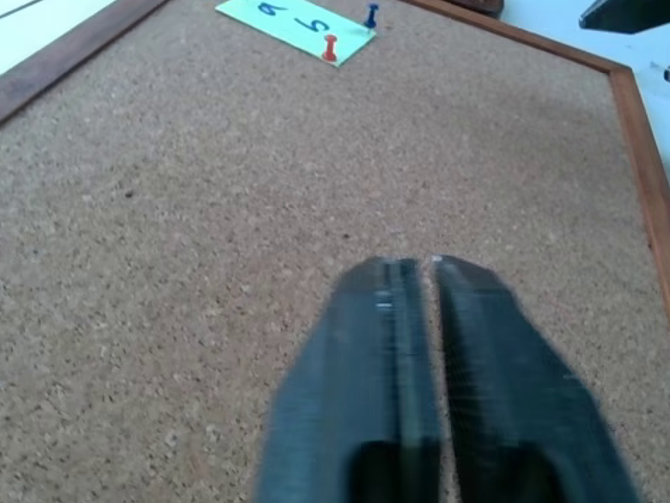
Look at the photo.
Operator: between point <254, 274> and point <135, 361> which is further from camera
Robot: Point <254, 274> is more distant.
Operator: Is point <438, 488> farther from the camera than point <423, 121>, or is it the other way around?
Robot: The more distant is point <423, 121>.
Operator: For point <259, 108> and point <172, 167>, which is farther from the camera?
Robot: The farther one is point <259, 108>.
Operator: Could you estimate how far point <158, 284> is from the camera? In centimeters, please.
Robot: I'd estimate 17.3 centimeters.
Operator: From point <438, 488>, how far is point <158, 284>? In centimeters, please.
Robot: It comes to 12.9 centimeters.
